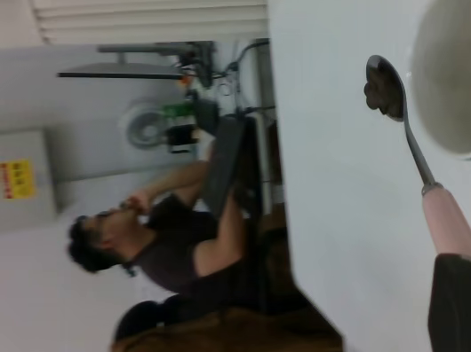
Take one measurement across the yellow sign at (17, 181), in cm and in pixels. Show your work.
Physical span ≈ 20.1 cm
Edges: (14, 161), (21, 198)
Span in pixels = √((21 − 14)² + (198 − 161)²) = 38 px
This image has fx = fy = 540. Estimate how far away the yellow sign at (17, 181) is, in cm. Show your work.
Depth = focal length × physical span / span in pixels = 540 × 20.1 / 38 = 285.6 cm
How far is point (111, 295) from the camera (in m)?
3.037
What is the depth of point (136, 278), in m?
3.056
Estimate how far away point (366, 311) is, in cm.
61.4
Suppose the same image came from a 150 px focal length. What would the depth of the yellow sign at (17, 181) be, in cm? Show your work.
Depth = focal length × physical span / span in pixels = 150 × 20.1 / 38 = 79.3 cm
